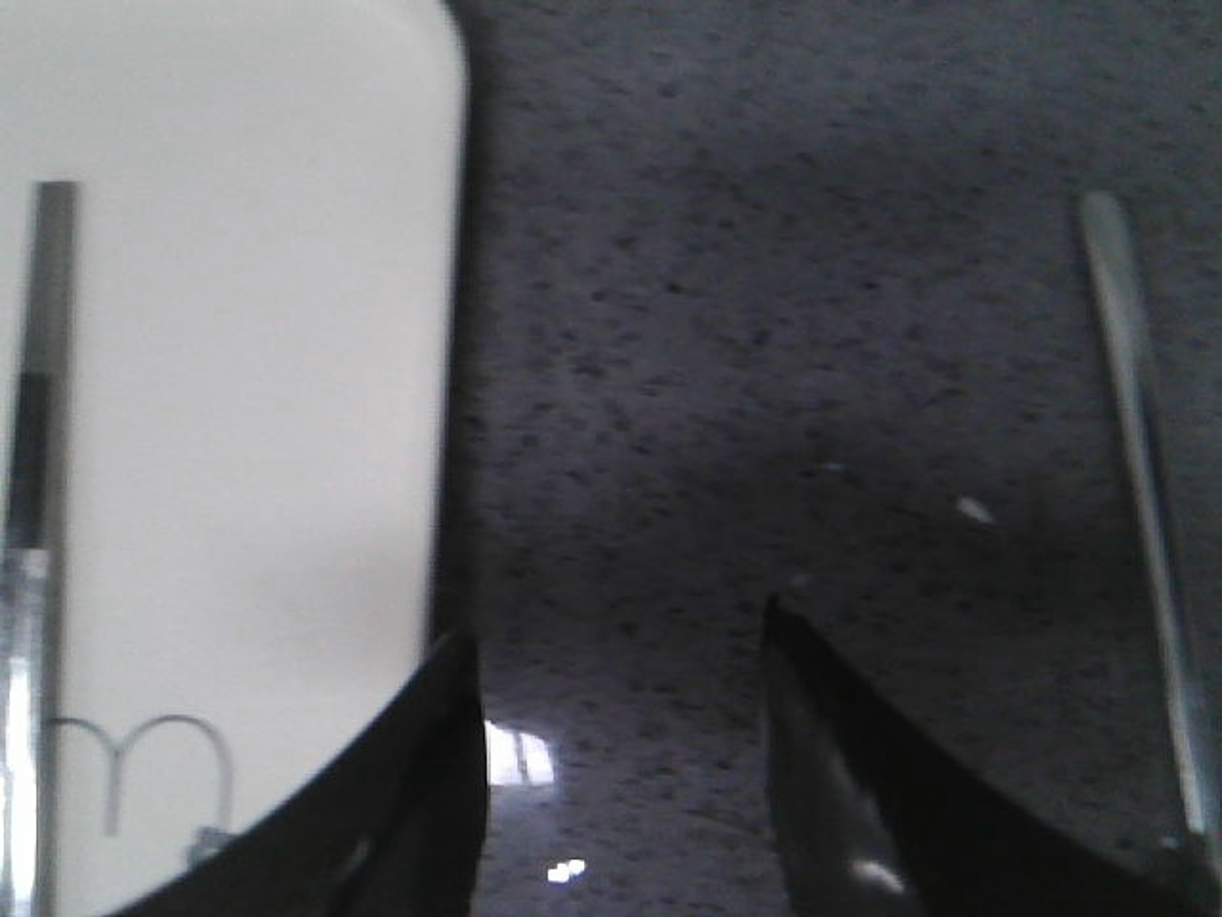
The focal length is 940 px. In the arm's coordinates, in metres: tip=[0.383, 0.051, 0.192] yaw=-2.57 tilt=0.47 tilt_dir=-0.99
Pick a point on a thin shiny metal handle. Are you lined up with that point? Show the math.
Thin shiny metal handle: pixel (1104, 228)
Spot straight below the gripper: (628, 635)
Offset right in the image ≈ 0.102 m
Offset up in the image ≈ 0.082 m
Image right, in the arm's axes = (cos(yaw), sin(yaw)) = (cos(-2.57), sin(-2.57)) = (-0.841, -0.541)
Image up, in the arm's axes = (-sin(yaw), cos(yaw)) = (0.541, -0.841)
Move = offset right × image right + offset up × image up = 0.102 × (-0.841, -0.541) + 0.082 × (0.541, -0.841) = (-0.041, -0.124) m
New position = tip + move = (0.383, 0.051) + (-0.041, -0.124) = (0.342, -0.073) m
Distance to move = √((-0.041)² + (-0.124)²) = 0.131 m
Lined up (within 0.02 m)? 0.131 ≥ 0.02, so no
